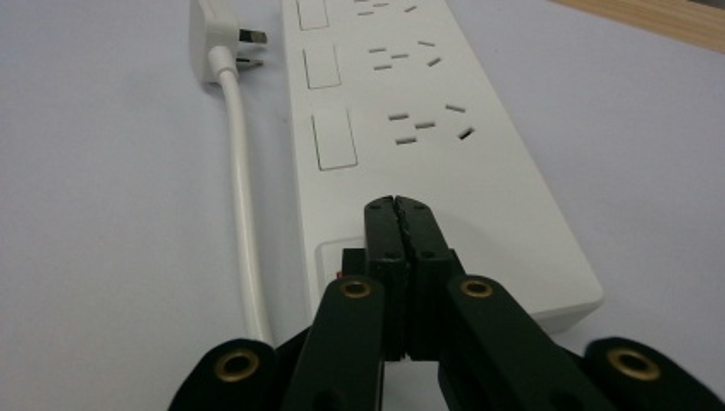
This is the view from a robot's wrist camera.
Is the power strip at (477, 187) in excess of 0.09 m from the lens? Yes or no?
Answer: Yes
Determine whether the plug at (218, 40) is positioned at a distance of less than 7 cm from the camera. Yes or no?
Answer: No
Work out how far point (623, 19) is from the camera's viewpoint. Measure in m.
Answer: 0.255 m
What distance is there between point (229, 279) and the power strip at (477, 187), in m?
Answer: 0.095 m
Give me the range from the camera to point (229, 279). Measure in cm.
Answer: 13.7 cm
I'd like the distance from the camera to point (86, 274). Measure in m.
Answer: 0.139 m
